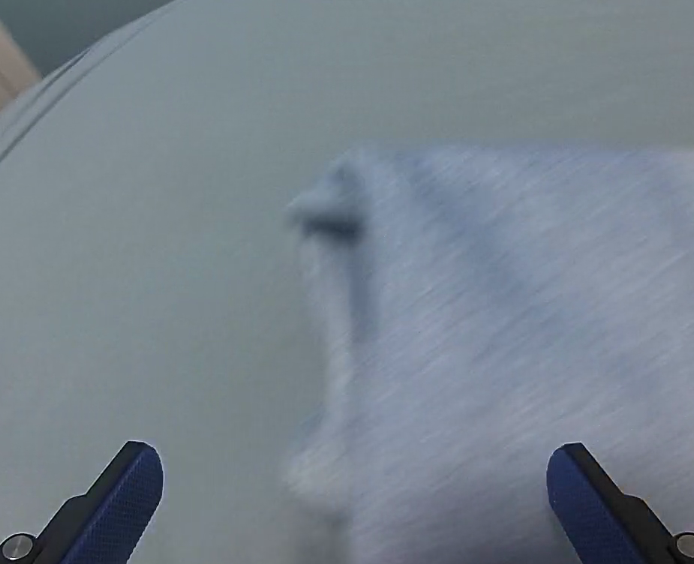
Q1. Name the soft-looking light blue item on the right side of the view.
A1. A piece of folded fabric

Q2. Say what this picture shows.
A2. A blurry close-up shows a light blue piece of cloth lying on a plain grey-green surface, with two gripper fingertips at the bottom edge.

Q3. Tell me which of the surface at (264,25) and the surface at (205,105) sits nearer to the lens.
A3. It's the surface at (205,105).

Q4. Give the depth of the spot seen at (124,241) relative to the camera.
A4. 31.0 cm, roughly.

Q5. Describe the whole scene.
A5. A light blue cloth with a folded edge lies on a smooth grey-green surface that fills most of the view. Two dark gripper fingers with blue pads reach in from the bottom corners. The image is blurry, and a seam-like edge of the surface curves across the upper left.

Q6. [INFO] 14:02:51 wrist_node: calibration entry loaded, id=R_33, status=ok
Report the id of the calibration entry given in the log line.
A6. R_33

